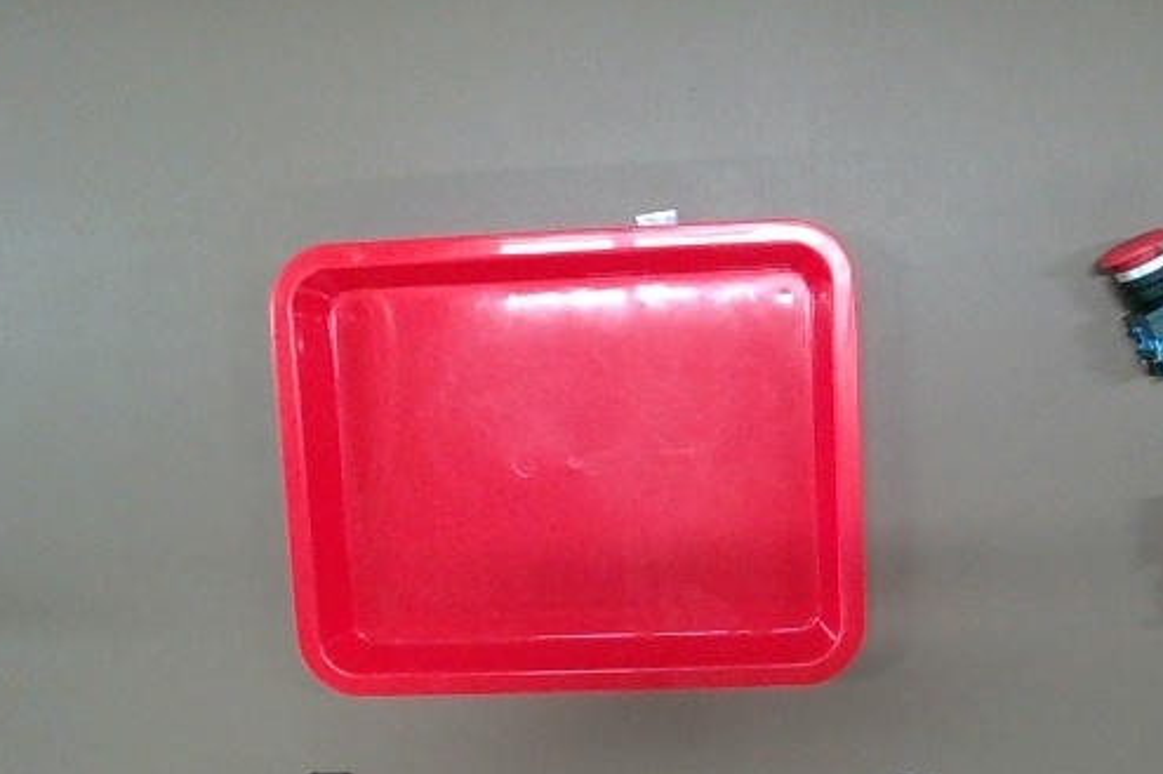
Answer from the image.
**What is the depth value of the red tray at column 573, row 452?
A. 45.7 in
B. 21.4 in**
B.

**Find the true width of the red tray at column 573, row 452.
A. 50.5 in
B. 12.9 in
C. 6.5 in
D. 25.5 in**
B.

